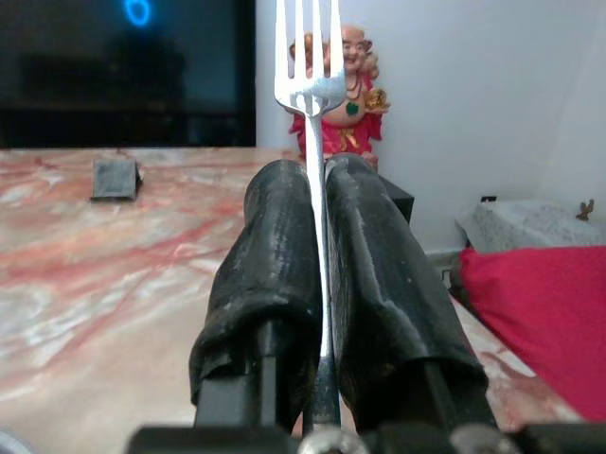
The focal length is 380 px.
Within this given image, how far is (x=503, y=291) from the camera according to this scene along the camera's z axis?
629mm

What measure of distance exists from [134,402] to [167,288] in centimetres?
13.1

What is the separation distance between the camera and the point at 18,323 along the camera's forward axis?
312 millimetres

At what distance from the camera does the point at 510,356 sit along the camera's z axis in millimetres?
310

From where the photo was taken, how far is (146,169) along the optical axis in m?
0.71

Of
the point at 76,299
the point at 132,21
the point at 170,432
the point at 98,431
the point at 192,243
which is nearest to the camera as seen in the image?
the point at 170,432

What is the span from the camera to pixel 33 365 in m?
0.27

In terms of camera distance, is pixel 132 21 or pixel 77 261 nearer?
pixel 77 261

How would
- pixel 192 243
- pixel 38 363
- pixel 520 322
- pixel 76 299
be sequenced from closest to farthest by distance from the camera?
pixel 38 363 → pixel 76 299 → pixel 192 243 → pixel 520 322

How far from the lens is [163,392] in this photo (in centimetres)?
25.7

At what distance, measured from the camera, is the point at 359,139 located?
1.20 meters

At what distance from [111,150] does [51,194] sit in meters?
0.27

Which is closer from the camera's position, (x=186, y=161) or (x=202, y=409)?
(x=202, y=409)

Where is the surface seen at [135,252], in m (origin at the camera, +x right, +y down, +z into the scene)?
(-0.181, 0.035, 0.426)

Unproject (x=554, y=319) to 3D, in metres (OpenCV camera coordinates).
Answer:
(0.394, 0.151, 0.571)

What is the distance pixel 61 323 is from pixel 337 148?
969mm

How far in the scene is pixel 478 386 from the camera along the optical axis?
0.223 feet

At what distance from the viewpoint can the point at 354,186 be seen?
0.08 metres

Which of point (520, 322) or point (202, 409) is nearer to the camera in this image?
point (202, 409)

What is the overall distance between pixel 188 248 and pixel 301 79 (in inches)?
13.93

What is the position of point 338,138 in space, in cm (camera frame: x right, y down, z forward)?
(12.7, -25.6, 117.5)

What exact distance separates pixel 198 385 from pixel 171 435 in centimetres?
2.1

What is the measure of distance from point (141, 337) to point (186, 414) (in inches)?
3.46
